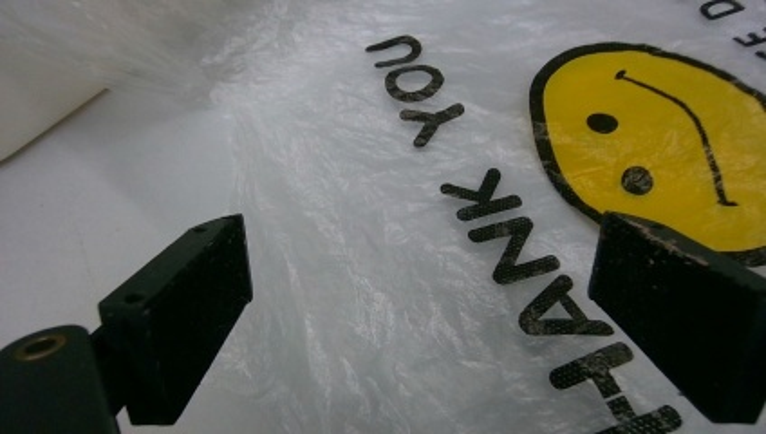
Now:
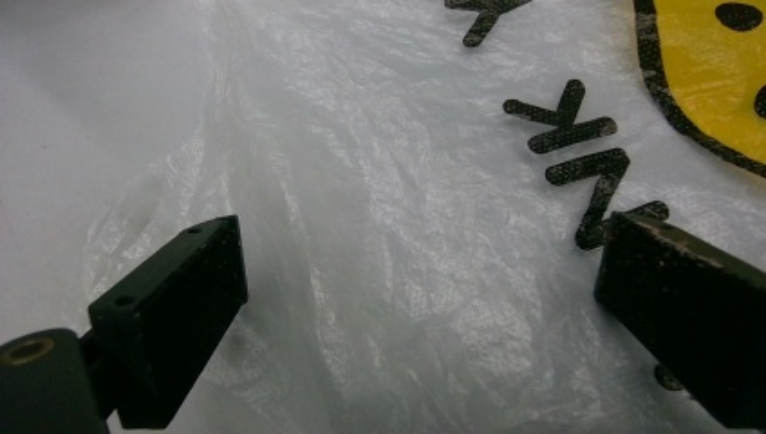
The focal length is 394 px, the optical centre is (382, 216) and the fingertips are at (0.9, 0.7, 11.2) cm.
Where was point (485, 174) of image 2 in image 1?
[425, 237]
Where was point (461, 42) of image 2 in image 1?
[412, 143]
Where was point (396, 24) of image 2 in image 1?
[366, 131]
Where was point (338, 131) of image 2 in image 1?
[324, 212]
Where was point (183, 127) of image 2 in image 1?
[214, 212]
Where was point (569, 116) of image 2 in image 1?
[488, 194]
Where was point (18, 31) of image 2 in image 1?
[97, 143]
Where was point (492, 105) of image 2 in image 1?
[432, 188]
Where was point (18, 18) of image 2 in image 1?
[97, 134]
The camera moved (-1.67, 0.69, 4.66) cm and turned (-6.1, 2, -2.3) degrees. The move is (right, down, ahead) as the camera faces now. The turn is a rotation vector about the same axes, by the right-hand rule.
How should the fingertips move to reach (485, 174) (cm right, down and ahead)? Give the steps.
Same point in image 1: (425, 237)
Lens distortion: small
Without the rotation = (425, 237) rotated by (6.1, -2, 2.3) degrees = (411, 196)
Shift in x = 411 − 485 = -74 px
Pixels from centre = 411 − 382 = 29 px
Depth = (focal length × move right − pixels from centre × move ahead) / shift = (394 × (-1.67) − 29 × 4.66) / (-74) = (-657.98 − 135.14) / (-74) = -793.12 / (-74) = 10.7 cm
Right of the camera = (x − centre x) × depth / focal length = (485 − 382) × 10.7 / 394 = 2.8 cm
Down from the camera = (y − centre y) × depth / focal length = (174 − 216) × 10.7 / 394 = -1.1 cm
From the fingertips = (right, down, depth) − fingertips = (2.8, -1.1, 10.7) − (0.9, 0.7, 11.2) = (1.9, -1.8, -0.5) cm
Is that point where the fingertips would close? no
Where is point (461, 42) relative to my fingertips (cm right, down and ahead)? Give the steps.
Same point in image 1: (412, 143)
Lens distortion: small
Without the rotation = (412, 143) rotated by (6.1, -2, 2.3) degrees = (403, 100)
Shift in x = 403 − 461 = -58 px
Pixels from centre = 403 − 382 = 21 px
Depth = (focal length × move right − pixels from centre × move ahead) / shift = (394 × (-1.67) − 21 × 4.66) / (-58) = (-657.98 − 97.86) / (-58) = -755.84 / (-58) = 13.0 cm
Right of the camera = (x − centre x) × depth / focal length = (461 − 382) × 13.0 / 394 = 2.6 cm
Down from the camera = (y − centre y) × depth / focal length = (42 − 216) × 13.0 / 394 = -5.7 cm
From the fingertips = (right, down, depth) − fingertips = (2.6, -5.7, 13.0) − (0.9, 0.7, 11.2) = (1.7, -6.4, 1.8) cm
Is that point where the fingertips would close? no
